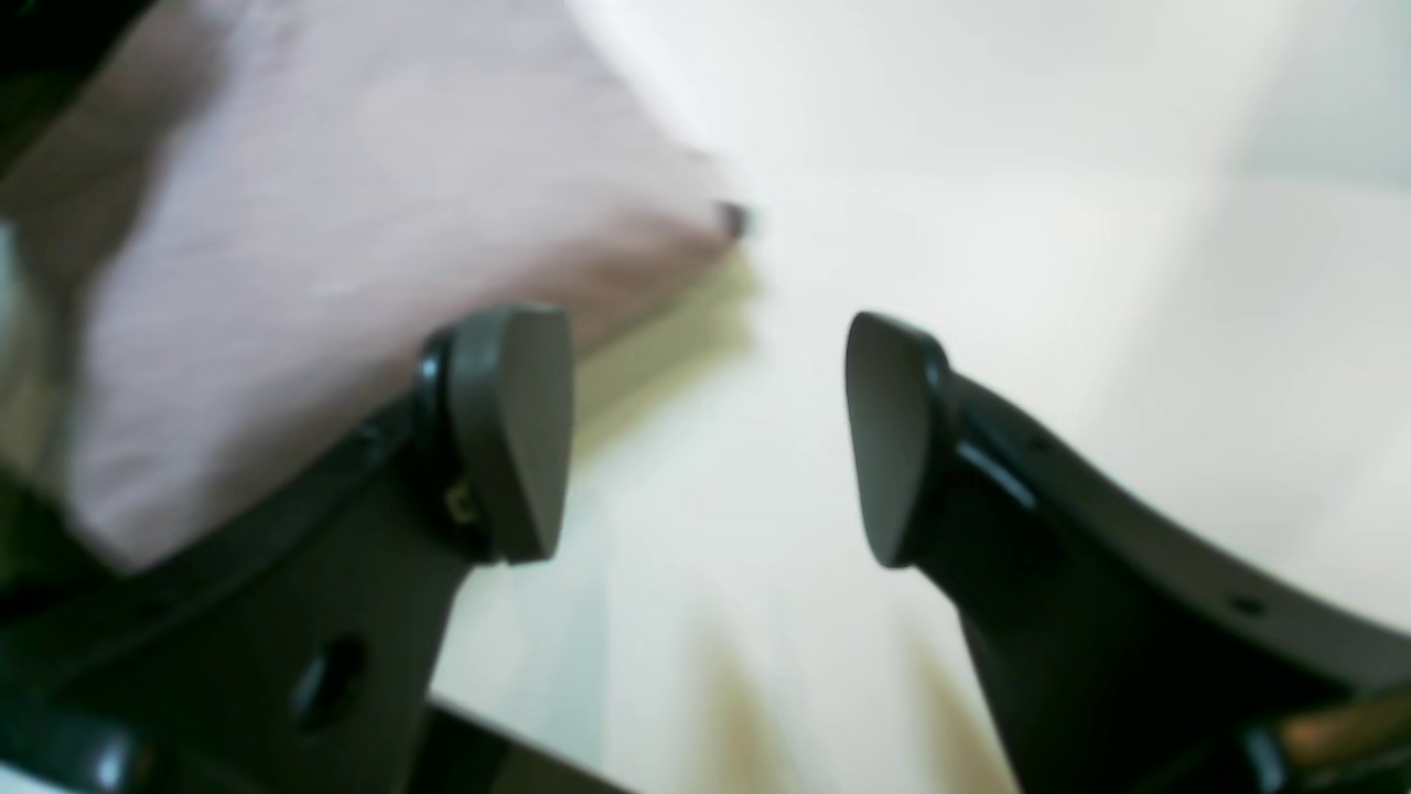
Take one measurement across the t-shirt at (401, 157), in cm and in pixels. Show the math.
Actual span ≈ 20.3 cm
Edge pixels: (70, 327), (598, 57)
Span in the image = sqrt((598 - 70)^2 + (327 - 57)^2) = 593 px
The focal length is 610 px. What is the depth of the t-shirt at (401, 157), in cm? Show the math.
Distance from the camera = focal length * actual span / span in the image = 610 * 20.3 / 593 = 20.9 cm
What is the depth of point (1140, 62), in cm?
22.5
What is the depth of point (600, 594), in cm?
19.9
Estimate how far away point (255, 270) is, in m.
0.201
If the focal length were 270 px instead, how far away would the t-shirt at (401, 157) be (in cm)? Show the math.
Distance from the camera = focal length * actual span / span in the image = 270 * 20.3 / 593 = 9.2 cm
